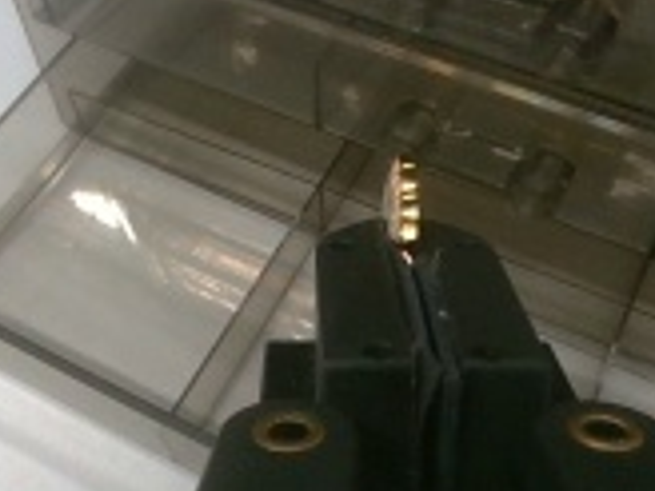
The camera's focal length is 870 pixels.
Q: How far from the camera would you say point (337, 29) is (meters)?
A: 0.158 meters
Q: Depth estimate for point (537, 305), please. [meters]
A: 0.197 meters
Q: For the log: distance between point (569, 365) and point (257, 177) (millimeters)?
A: 87 millimeters
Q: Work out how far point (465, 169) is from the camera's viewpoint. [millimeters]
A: 159 millimeters
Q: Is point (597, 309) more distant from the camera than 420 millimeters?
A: no
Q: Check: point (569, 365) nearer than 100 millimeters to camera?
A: no
